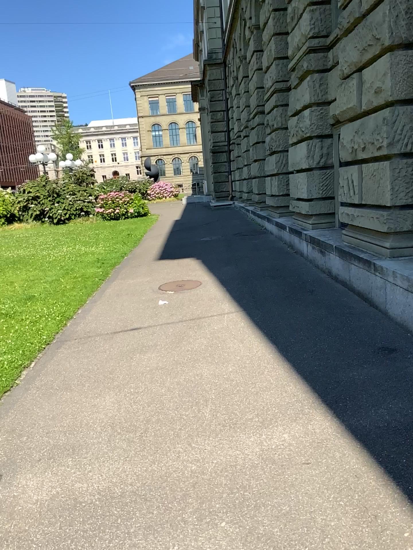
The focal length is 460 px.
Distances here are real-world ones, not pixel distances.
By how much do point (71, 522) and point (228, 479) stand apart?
802mm

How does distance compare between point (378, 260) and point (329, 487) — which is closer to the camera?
point (329, 487)

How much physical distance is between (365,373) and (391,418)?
2.11ft

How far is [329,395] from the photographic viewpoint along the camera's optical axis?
3162 mm

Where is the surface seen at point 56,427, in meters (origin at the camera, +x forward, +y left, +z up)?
(3.12, 1.02, -1.08)

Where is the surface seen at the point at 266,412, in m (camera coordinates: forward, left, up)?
(3.06, -0.41, -0.96)

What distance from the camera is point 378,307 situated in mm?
4746

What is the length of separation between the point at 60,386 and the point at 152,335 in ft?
4.17

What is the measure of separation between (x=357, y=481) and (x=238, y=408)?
1034mm

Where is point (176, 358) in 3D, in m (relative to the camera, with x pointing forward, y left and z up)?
(4.15, 0.26, -0.81)

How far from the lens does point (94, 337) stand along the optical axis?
494 centimetres

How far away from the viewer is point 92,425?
3.11m

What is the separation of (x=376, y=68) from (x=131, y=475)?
443 cm

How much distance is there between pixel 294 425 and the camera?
9.37ft

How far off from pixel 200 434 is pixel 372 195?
3277 mm

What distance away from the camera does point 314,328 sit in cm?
447

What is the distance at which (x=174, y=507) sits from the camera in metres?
2.24

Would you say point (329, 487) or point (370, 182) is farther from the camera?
point (370, 182)

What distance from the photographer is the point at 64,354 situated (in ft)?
14.7

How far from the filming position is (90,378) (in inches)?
153
